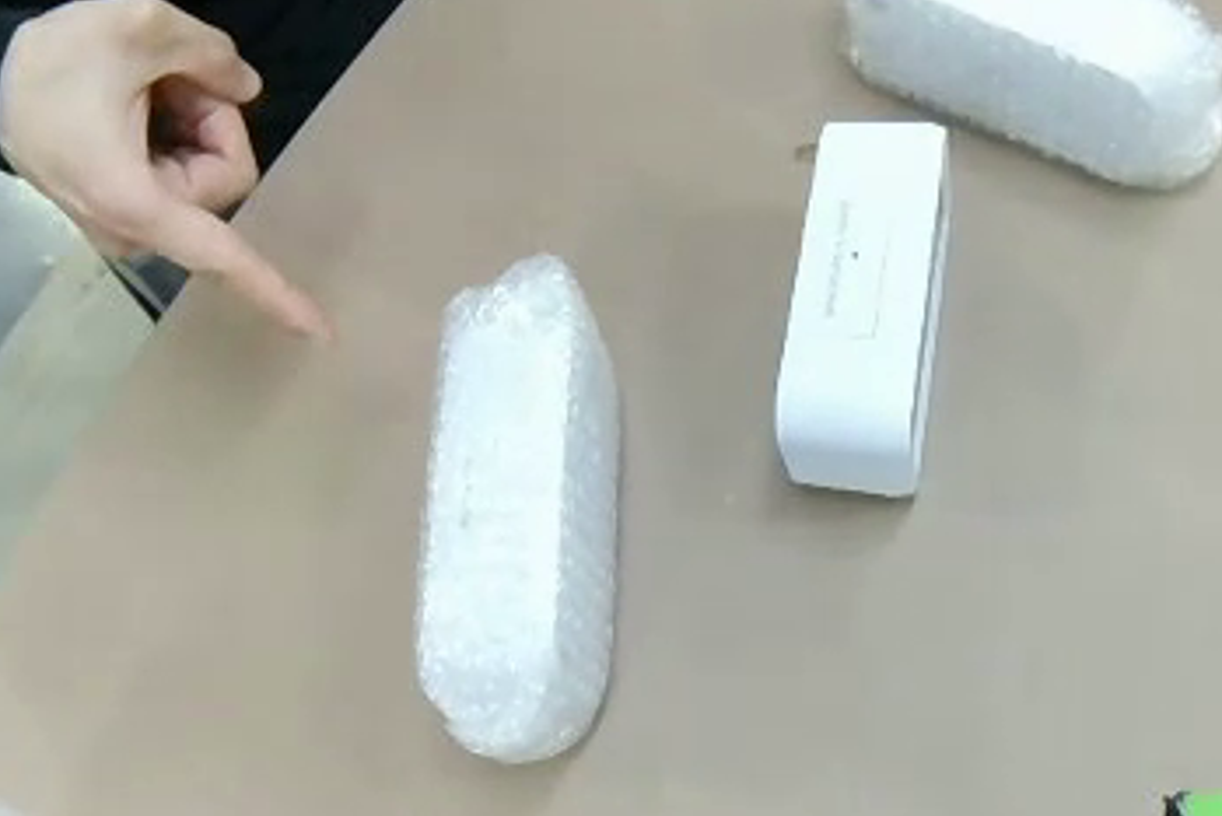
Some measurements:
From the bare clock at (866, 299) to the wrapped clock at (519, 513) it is 14.0 cm.
